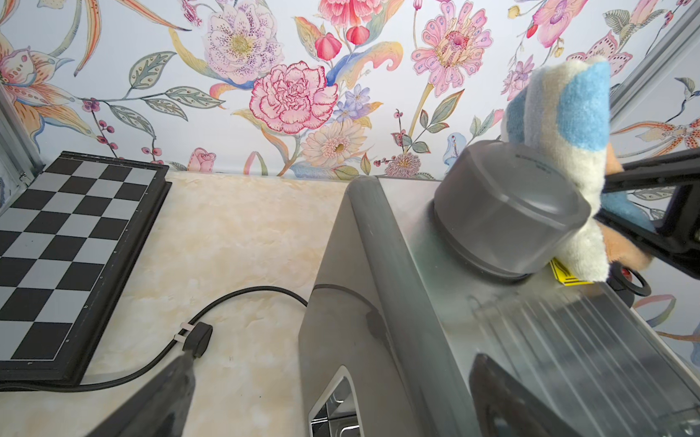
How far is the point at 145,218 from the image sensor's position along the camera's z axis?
0.394 m

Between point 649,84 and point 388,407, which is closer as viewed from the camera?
point 388,407

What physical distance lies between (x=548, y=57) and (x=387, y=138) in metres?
0.349

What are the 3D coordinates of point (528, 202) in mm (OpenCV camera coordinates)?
(87, -8, 144)

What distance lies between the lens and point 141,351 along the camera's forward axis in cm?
31.6

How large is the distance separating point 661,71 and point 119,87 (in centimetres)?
106.6

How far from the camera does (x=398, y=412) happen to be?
12.6cm

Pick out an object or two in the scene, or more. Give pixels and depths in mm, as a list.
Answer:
- dark round lid [505, 210]: 147 mm
- chessboard [44, 254]: 317 mm

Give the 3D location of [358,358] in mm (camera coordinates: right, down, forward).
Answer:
(4, 79, 171)

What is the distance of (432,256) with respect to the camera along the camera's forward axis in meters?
0.164

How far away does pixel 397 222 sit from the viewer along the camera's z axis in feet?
0.575

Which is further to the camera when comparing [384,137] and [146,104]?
[384,137]

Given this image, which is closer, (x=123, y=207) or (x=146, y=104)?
(x=123, y=207)

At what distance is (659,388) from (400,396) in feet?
0.429

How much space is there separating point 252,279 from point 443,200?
1.085ft

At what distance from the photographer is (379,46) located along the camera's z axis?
1.577ft

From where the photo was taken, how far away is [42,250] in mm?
319

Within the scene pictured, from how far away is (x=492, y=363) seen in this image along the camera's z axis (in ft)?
0.304
